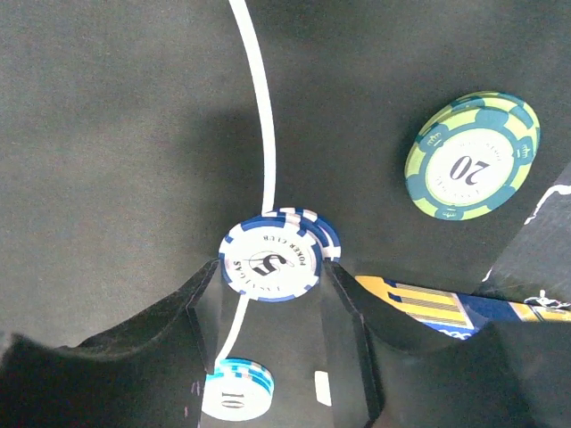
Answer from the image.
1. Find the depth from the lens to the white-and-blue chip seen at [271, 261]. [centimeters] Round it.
15
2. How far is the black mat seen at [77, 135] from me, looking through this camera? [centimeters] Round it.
13
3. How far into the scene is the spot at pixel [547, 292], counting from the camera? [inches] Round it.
7
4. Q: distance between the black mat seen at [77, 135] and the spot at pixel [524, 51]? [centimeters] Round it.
14
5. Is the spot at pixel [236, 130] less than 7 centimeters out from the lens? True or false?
False.
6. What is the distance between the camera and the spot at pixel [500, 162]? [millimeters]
125
